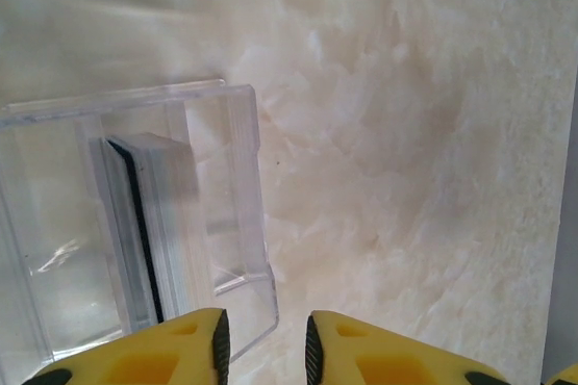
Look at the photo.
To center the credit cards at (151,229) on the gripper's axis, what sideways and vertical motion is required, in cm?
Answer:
left: 5.0 cm; down: 2.5 cm
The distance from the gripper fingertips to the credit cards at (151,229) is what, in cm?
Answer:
9.7 cm
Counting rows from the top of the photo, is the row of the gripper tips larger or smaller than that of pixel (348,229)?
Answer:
larger
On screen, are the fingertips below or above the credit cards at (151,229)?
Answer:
below
